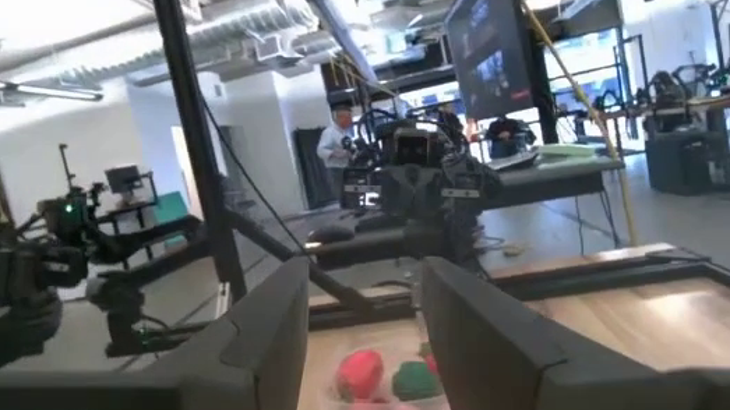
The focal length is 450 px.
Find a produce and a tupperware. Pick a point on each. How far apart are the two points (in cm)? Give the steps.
Produce: pixel (362, 368), depth ≈ 48.7 cm
Tupperware: pixel (390, 407), depth ≈ 44.5 cm
Offset across the image ≈ 3.3 cm
Depth offset = 48.7 − 44.5 = 4.2 cm
Total distance = √(offset across the image² + depth offset²) = √(3.3² + 4.2²) = 5.3 cm
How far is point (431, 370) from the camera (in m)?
0.467
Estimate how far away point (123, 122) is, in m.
4.673
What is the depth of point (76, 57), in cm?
425.1
